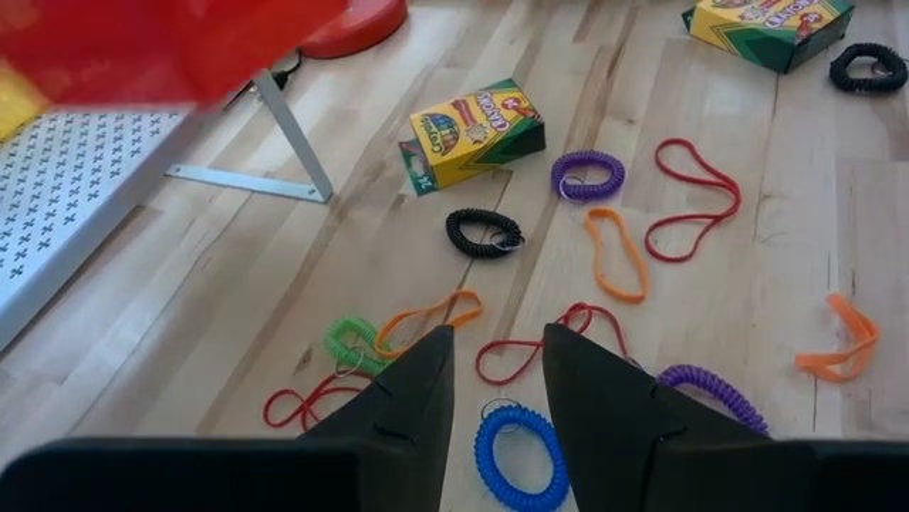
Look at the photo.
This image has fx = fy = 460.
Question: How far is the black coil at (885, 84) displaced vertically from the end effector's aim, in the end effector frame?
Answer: Up: 6cm

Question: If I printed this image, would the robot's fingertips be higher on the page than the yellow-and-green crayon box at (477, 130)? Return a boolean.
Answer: False

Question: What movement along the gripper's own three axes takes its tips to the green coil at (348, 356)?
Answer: Left: 8cm / down: 11cm / forward: 17cm

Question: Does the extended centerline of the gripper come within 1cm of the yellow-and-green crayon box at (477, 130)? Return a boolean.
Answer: False

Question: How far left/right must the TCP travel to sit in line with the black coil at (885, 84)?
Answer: Right: 31cm

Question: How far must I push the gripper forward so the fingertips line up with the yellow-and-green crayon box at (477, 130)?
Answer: Approx. 29cm

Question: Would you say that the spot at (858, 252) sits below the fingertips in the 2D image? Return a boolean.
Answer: False

